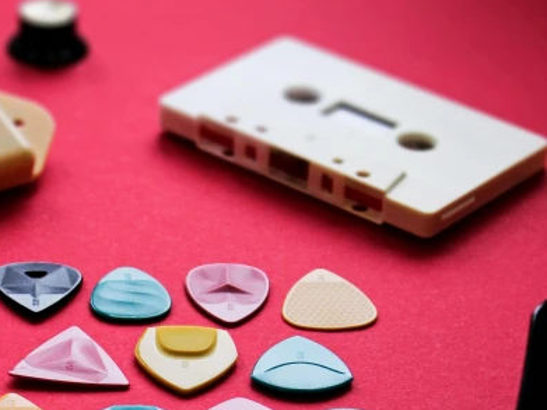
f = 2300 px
- From end to end, how long is the teal guitar pick seen at column 301, row 368?
- 0.023 m
- What is the depth value of the pink guitar pick seen at column 72, row 361?
- 0.557 m
